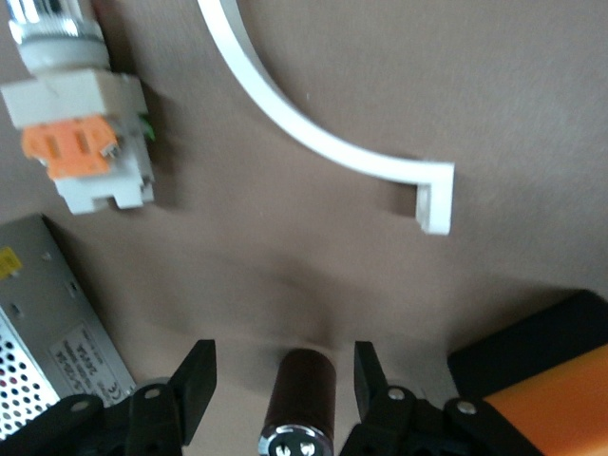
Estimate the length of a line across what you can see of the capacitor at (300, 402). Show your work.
Actual span ≈ 2.6 cm
Edge pixels: (270, 401), (335, 404)
Apparent span = √((335 − 270)² + (404 − 401)²) = 65 px
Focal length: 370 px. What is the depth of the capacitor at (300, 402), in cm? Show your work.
Depth = focal length × actual span / apparent span = 370 × 2.6 / 65 = 14.8 cm
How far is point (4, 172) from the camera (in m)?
0.166
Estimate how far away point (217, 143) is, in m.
0.150
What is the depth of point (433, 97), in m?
0.135
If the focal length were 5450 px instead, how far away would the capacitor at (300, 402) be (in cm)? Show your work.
Depth = focal length × actual span / apparent span = 5450 × 2.6 / 65 = 218.0 cm
